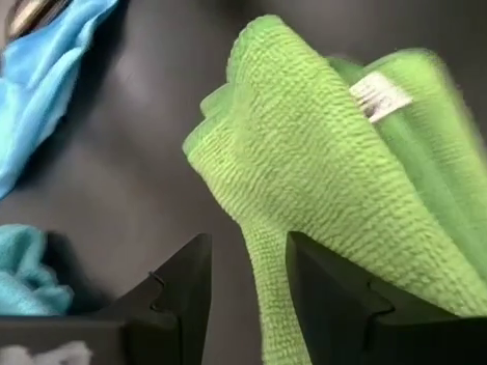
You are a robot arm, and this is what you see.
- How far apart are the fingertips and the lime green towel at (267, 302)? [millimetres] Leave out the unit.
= 23
